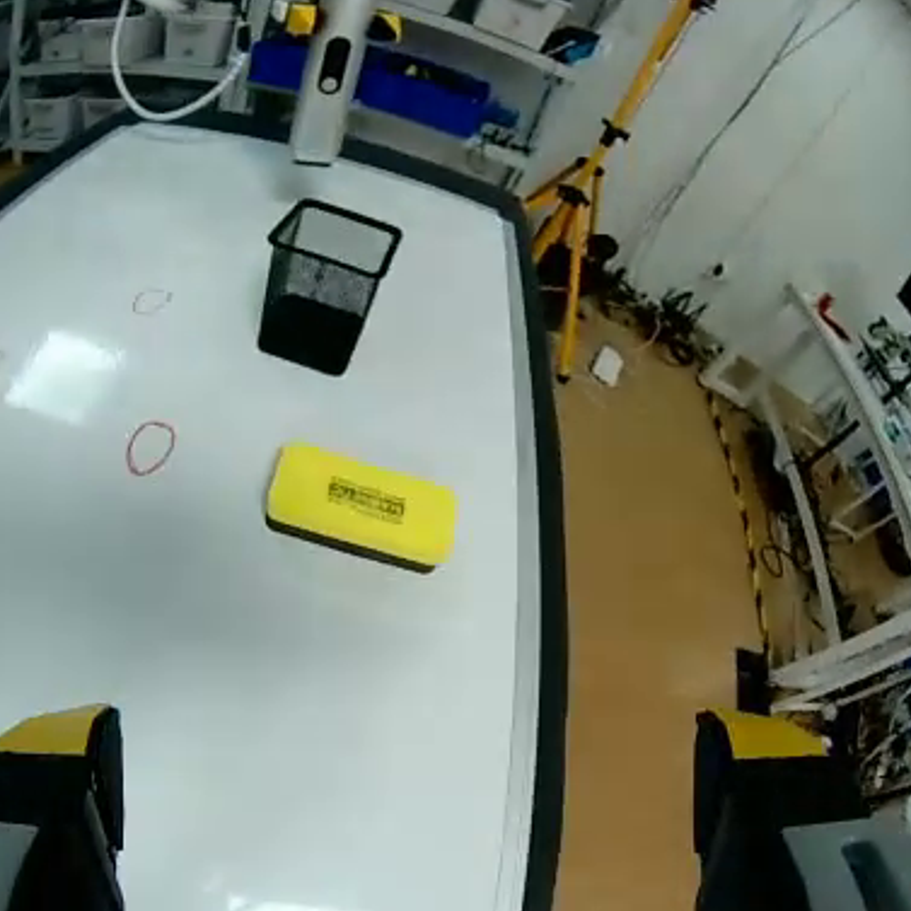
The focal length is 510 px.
To fit around the yellow eraser @ <329, 498>, the fingers should spread 5.4 centimeters.
Physically, the yellow eraser @ <329, 498> is about 10.8 centimeters in length.
From where the picture was taken, the yellow eraser @ <329, 498> is about 28.7 centimeters away.
